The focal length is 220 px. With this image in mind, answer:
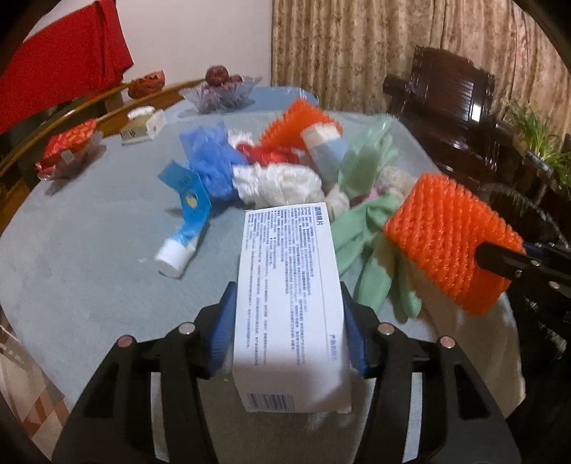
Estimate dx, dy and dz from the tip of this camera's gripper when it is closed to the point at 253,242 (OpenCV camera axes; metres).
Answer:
(-0.021, -0.030, 0.002)

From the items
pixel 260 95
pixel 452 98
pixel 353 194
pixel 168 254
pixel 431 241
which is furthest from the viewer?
pixel 452 98

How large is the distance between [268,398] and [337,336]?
0.151ft

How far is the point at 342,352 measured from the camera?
8.8 centimetres

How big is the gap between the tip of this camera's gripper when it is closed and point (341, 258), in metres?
0.070

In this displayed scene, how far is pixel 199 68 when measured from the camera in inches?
55.16

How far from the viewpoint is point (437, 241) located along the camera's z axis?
0.123 meters

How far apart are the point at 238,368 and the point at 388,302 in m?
0.126

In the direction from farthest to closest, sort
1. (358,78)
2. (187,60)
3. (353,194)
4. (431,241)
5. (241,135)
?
(358,78) → (187,60) → (241,135) → (353,194) → (431,241)

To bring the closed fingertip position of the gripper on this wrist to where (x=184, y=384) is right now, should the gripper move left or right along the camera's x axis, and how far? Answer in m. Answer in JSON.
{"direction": "left", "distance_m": 0.031}

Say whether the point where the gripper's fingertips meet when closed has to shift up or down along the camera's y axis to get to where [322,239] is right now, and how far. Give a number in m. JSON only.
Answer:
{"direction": "up", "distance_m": 0.032}

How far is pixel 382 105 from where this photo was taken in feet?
5.599

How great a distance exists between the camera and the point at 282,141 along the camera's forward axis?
8.44 inches

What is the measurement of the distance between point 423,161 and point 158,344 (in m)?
0.379

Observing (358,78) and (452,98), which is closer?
(452,98)

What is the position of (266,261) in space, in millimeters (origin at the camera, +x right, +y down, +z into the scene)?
(-12, 16, 122)

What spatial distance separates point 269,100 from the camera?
0.670 meters

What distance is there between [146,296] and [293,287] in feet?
0.463

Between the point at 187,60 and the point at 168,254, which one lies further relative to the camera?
the point at 187,60

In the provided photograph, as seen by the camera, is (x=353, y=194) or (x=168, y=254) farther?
(x=353, y=194)

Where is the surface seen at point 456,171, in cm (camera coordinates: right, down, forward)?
(98.3, -36.5, 95.8)

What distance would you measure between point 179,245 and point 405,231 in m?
0.180

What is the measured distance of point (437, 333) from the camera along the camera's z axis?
0.133 metres

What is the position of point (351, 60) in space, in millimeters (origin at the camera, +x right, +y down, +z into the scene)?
(618, -1669, 1557)

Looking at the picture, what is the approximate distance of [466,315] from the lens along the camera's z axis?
138mm

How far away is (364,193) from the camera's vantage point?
19.7 cm

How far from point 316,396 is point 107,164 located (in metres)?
0.593
